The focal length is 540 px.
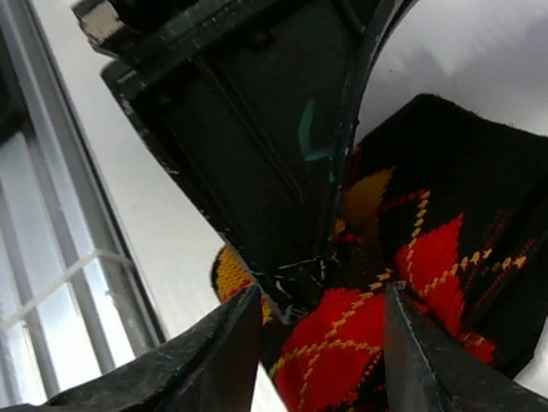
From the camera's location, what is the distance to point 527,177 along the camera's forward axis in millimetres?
154

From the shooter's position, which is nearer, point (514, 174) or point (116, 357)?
point (514, 174)

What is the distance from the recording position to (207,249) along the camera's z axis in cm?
23.4

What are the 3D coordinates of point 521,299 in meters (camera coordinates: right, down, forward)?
(0.076, 0.029, 0.158)

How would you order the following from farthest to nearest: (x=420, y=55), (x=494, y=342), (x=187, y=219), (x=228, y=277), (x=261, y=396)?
(x=187, y=219) → (x=420, y=55) → (x=261, y=396) → (x=228, y=277) → (x=494, y=342)

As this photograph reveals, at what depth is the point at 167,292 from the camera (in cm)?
23.5

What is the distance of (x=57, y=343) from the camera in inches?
9.86

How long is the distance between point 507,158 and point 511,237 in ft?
0.083

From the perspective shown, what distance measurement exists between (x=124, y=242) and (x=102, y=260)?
0.013 m

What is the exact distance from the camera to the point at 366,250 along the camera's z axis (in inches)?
6.64

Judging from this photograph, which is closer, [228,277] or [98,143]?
[228,277]

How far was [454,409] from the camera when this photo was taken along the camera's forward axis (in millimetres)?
67

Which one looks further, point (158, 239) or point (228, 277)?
point (158, 239)

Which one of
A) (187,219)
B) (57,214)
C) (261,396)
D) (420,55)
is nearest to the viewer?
(261,396)

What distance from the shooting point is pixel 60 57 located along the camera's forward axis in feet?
1.097

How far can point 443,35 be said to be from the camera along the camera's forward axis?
0.217 meters

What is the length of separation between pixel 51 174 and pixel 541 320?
0.246 meters

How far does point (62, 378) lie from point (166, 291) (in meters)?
0.059

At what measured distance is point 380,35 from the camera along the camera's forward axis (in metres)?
0.138

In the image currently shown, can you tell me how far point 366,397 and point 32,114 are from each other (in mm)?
257

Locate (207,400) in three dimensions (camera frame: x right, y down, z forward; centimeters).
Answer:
(-1.2, 3.4, 9.6)

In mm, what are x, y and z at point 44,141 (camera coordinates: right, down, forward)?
(-121, -34, 307)

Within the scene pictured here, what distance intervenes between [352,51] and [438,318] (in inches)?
3.01
